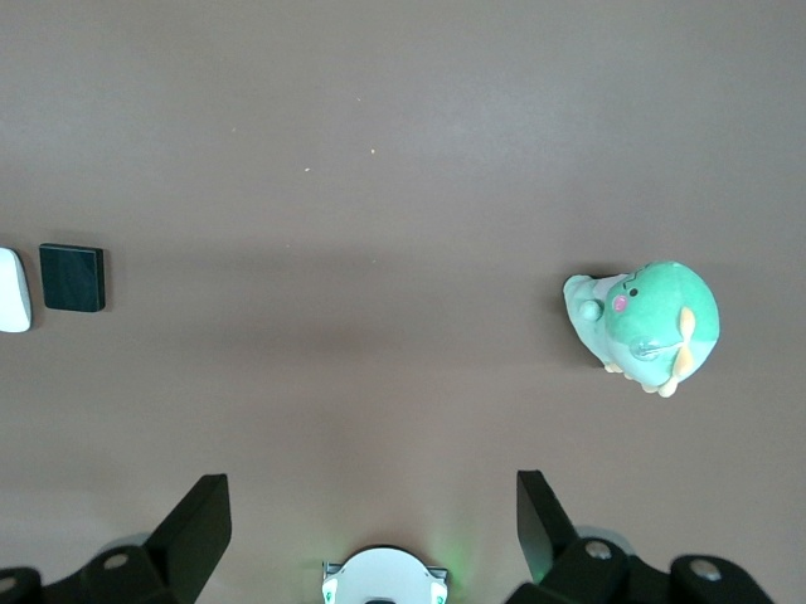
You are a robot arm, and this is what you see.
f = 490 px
Q1. Could the gripper sweep through the whole left half of the photo and hit the mouse?
A1. Yes

Q2. To get the phone out of the picture by the longest sideways route, do I slide it right or left?
A2. Right

Q3. If someone blew on the phone from the side facing the middle of the photo, which way would it drift in the image, right or left?
A3. Left

Q4. If an object at the centre and the mouse were listed from right to left, would the mouse be listed after or before the centre object?
A4. After

